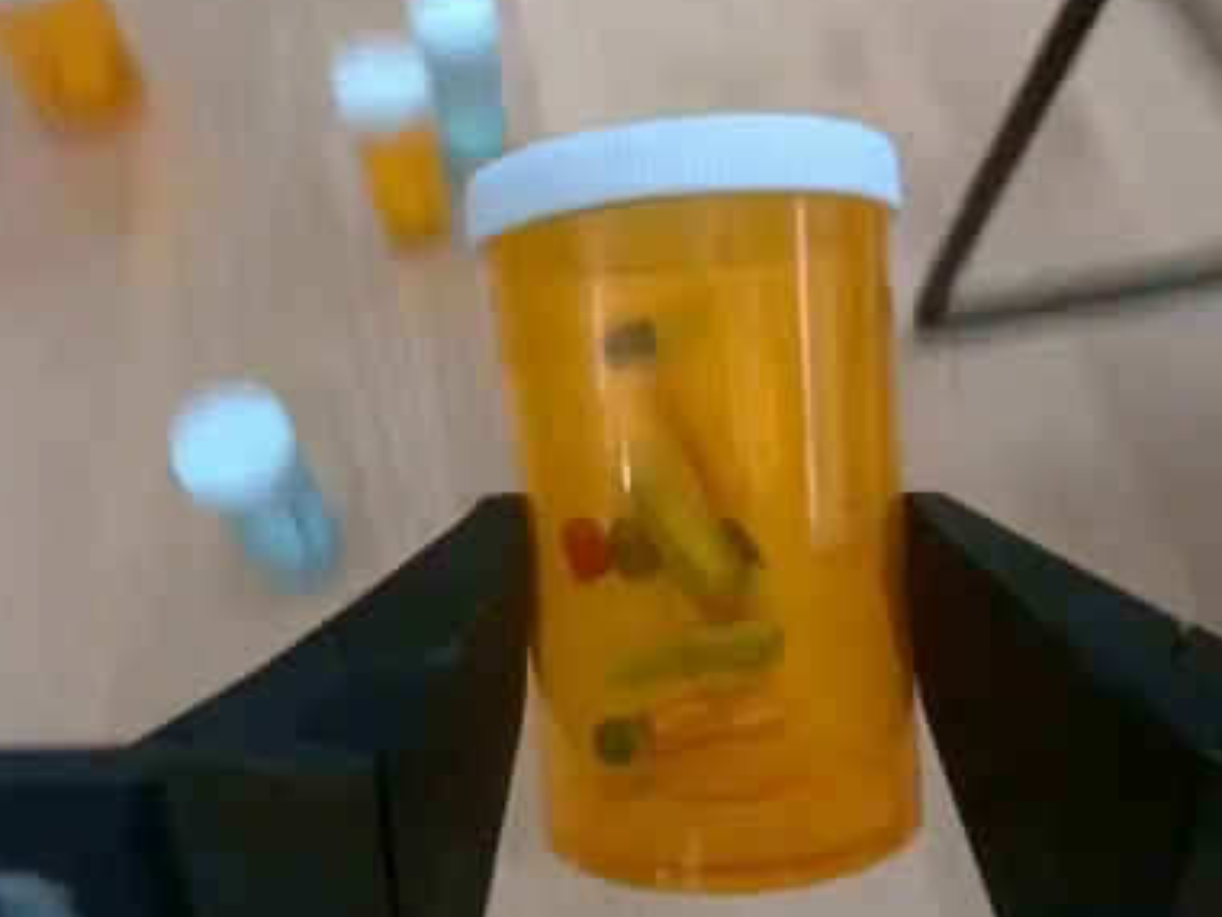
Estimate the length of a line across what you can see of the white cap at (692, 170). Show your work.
Actual span ≈ 4.0 cm
Opposite edges: (466, 189), (896, 153)
Span in pixels = √((896 − 466)² + (189 − 153)²) = 432 px
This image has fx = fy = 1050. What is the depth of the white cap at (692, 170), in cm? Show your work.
Depth = focal length × actual span ÷ span in pixels = 1050 × 4.0 ÷ 432 = 9.7 cm
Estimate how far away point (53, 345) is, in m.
0.31
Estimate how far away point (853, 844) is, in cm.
9.0
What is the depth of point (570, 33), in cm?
38.6
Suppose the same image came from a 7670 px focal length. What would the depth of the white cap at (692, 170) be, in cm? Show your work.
Depth = focal length × actual span ÷ span in pixels = 7670 × 4.0 ÷ 432 = 71.0 cm
